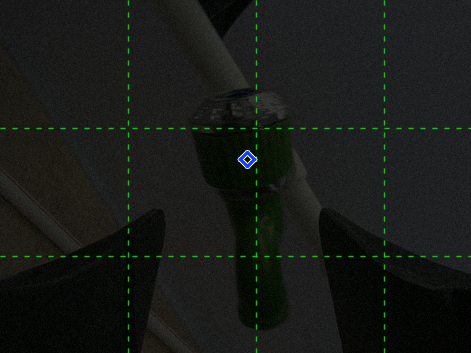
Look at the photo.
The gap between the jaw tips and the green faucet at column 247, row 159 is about 0.043 m.
